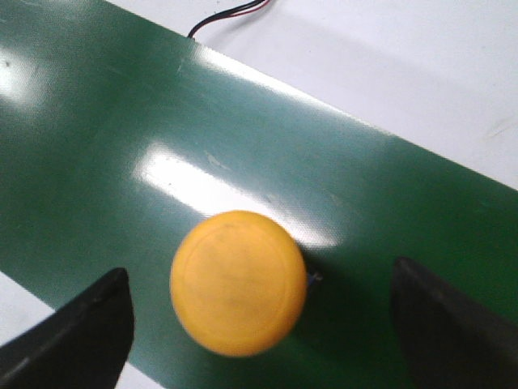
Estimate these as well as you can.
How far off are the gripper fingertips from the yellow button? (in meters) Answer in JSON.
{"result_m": 0.012}

